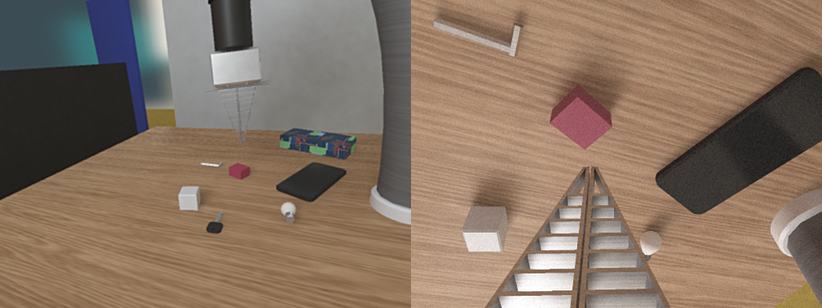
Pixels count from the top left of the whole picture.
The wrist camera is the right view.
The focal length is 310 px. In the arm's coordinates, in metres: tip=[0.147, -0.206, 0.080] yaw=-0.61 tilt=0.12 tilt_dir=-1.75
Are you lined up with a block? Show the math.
Block: pixel (581, 118)
Spot straight below the gripper: (590, 125)
Error right in the picture ≈ -0.006 m
Error up in the picture ≈ 0.005 m
Picture right, in the arm's axes = (cos(yaw), sin(yaw)) = (cos(-0.61), sin(-0.61)) = (0.820, -0.573)
Picture up, in the arm's axes = (-sin(yaw), cos(yaw)) = (0.573, 0.820)
Move = error right × picture right + error up × picture up = -0.006 × (0.820, -0.573) + 0.005 × (0.573, 0.820) = (-0.002, 0.008) m
New position = tip + move = (0.147, -0.206) + (-0.002, 0.008) = (0.145, -0.198) m
Length of the move = √((-0.002)² + 0.008²) = 0.008 m
Lined up (within 0.02 m)? 0.008 < 0.02, so yes
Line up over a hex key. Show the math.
Hex key: pixel (483, 37)
Spot straight below the gripper: (590, 125)
Error right in the picture ≈ -0.061 m
Error up in the picture ≈ 0.055 m
Picture right, in the arm's axes = (cos(yaw), sin(yaw)) = (cos(-0.61), sin(-0.61)) = (0.820, -0.573)
Picture up, in the arm's axes = (-sin(yaw), cos(yaw)) = (0.573, 0.820)
Move = error right × picture right + error up × picture up = -0.061 × (0.820, -0.573) + 0.055 × (0.573, 0.820) = (-0.019, 0.080) m
New position = tip + move = (0.147, -0.206) + (-0.019, 0.080) = (0.128, -0.126) m
Length of the move = √((-0.019)² + 0.080²) = 0.082 m
Already lined up (within 0.02 m)? 0.082 ≥ 0.02, so no
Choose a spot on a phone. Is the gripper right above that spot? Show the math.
Phone: pixel (748, 144)
Spot straight below the gripper: (590, 125)
Error right in the picture ≈ 0.123 m
Error up in the picture ≈ -0.029 m
Picture right, in the arm's axes = (cos(yaw), sin(yaw)) = (cos(-0.61), sin(-0.61)) = (0.820, -0.573)
Picture up, in the arm's axes = (-sin(yaw), cos(yaw)) = (0.573, 0.820)
Move = error right × picture right + error up × picture up = 0.123 × (0.820, -0.573) + (-0.029) × (0.573, 0.820) = (0.084, -0.094) m
New position = tip + move = (0.147, -0.206) + (0.084, -0.094) = (0.231, -0.300) m
Length of the move = √(0.084² + (-0.094)²) = 0.126 m
Lined up (within 0.02 m)? 0.126 ≥ 0.02, so no
